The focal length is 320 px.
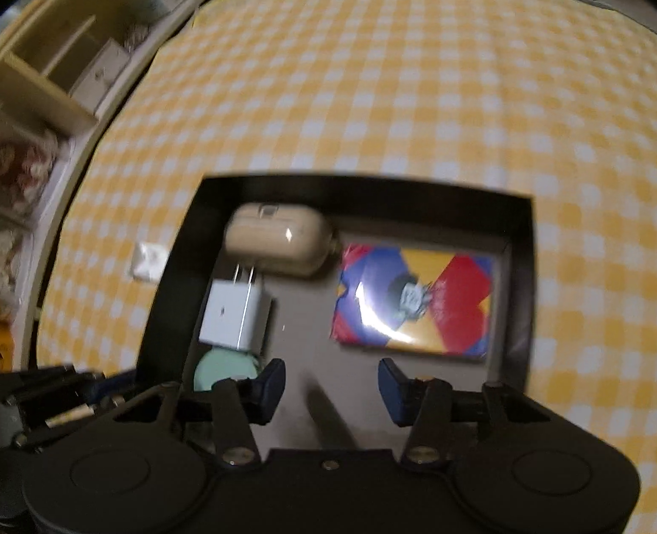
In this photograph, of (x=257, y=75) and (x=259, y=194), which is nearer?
(x=259, y=194)

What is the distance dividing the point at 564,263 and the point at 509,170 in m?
0.08

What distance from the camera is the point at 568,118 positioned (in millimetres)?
193

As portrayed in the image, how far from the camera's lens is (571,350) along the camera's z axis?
5.99 inches

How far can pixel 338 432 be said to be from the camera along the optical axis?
17.8cm

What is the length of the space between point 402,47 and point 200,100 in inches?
9.59

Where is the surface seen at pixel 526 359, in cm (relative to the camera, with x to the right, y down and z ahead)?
(8.4, 3.8, 11.0)

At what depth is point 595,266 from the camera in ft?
0.53

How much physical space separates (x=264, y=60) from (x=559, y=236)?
14.45 inches

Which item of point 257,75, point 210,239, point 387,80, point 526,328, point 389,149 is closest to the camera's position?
point 526,328

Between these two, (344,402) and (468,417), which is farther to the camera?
(344,402)

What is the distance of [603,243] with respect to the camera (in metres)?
0.16

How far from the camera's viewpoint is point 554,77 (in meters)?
0.21

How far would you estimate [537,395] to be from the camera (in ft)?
0.50

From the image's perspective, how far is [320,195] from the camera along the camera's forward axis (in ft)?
0.62

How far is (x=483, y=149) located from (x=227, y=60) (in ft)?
1.13

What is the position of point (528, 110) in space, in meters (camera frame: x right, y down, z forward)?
(0.170, -0.138, 0.208)

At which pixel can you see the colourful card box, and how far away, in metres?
[414, 304], 0.175 metres
